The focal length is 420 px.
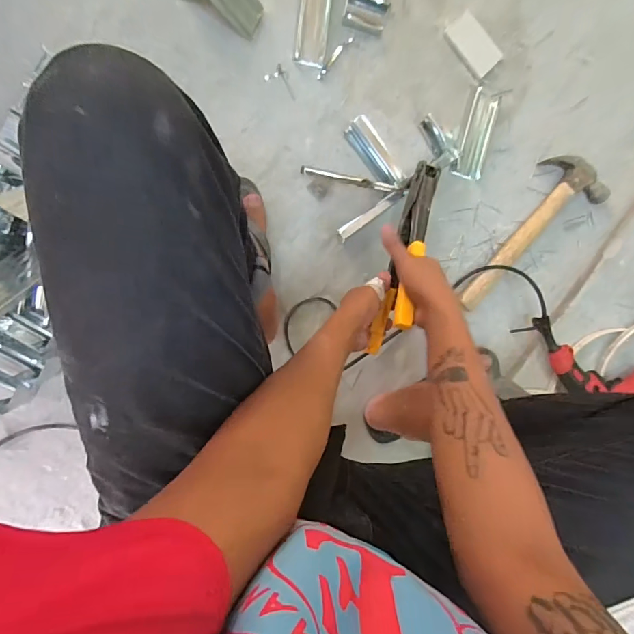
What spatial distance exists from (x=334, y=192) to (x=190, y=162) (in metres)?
0.47

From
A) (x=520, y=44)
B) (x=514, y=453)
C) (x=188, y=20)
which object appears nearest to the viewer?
(x=514, y=453)

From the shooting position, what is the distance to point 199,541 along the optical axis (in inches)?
7.09

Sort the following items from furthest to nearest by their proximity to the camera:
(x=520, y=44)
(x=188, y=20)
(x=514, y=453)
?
(x=520, y=44), (x=188, y=20), (x=514, y=453)

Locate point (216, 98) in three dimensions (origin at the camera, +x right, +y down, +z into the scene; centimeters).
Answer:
(-15.5, -34.0, 64.4)

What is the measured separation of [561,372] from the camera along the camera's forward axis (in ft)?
2.29

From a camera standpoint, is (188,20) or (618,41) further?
(618,41)

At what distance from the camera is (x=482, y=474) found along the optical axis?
361 mm

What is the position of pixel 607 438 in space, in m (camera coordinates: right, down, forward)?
(0.281, 0.117, 0.402)

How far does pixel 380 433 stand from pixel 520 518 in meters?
0.39

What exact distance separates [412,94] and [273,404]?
0.59 m

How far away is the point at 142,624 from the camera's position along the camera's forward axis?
0.15 meters

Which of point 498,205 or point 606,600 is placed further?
point 498,205

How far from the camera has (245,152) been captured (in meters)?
0.66

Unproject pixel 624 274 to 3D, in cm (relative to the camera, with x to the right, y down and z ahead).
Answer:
(53.2, -7.3, 71.8)

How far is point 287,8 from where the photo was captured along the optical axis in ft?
2.02

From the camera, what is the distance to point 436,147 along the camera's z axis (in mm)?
687

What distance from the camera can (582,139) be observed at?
72.3 centimetres

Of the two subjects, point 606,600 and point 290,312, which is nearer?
point 606,600

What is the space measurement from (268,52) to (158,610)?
2.318 ft

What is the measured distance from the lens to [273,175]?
2.205 ft

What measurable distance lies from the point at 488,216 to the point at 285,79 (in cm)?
40.3

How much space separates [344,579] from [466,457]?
17.6 cm
